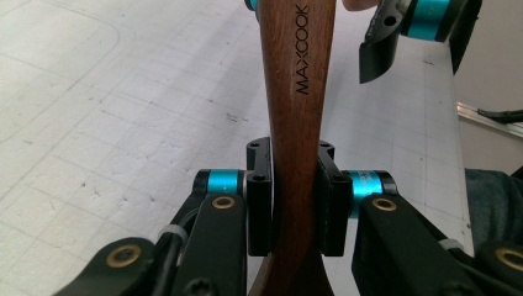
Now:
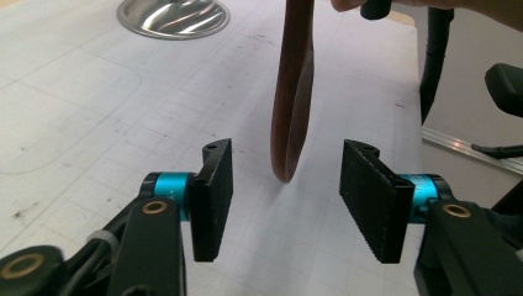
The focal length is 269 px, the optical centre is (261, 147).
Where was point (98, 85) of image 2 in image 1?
[65, 43]
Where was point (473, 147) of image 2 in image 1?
[479, 112]
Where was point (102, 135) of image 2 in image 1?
[73, 103]
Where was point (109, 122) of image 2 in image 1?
[80, 88]
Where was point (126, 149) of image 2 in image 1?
[103, 121]
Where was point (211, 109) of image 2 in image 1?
[206, 69]
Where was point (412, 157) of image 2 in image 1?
[447, 122]
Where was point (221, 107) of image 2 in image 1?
[218, 67]
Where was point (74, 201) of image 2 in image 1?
[39, 188]
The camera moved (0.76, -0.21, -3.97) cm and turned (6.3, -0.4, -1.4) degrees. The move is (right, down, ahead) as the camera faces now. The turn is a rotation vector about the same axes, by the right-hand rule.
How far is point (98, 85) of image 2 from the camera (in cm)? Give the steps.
Same point in image 1: (65, 43)
Lens distortion: small
Without the rotation = (65, 43) rotated by (-6.3, 0.4, 1.4) degrees = (77, 72)
Shift in x = 77 - 98 = -21 px
Pixels from centre = 77 - 261 = -184 px
Depth = (focal length * move right - pixels from centre * move ahead) / shift = (269 * 0.76 - (-184) * (-3.97)) / (-21) = (204.44 - 730.48) / (-21) = -526.04 / (-21) = 25.0 cm
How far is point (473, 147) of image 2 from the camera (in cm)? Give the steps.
Same point in image 1: (479, 112)
Lens distortion: small
Without the rotation = (479, 112) rotated by (-6.3, 0.4, 1.4) degrees = (481, 147)
Shift in x = 481 - 473 = 8 px, too small to triangulate
Estimated depth ~ 128.0 cm
